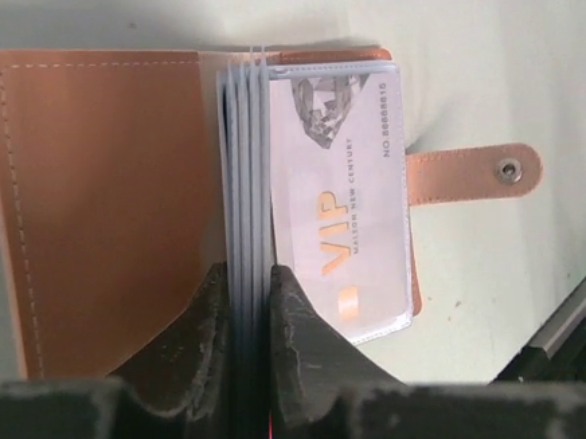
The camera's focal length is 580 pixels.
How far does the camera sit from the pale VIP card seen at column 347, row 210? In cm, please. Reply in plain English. The pale VIP card seen at column 347, row 210 sits about 19.3 cm away.
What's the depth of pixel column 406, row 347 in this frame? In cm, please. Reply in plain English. 24.8 cm or so.
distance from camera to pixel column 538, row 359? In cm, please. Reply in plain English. Pixel column 538, row 359 sits about 33.8 cm away.
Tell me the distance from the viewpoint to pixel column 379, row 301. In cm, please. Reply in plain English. Roughly 20.6 cm from the viewpoint.
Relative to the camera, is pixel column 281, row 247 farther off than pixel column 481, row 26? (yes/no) no
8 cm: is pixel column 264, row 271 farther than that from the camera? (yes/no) yes
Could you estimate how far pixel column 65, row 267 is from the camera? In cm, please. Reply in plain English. Maybe 11.5 cm.
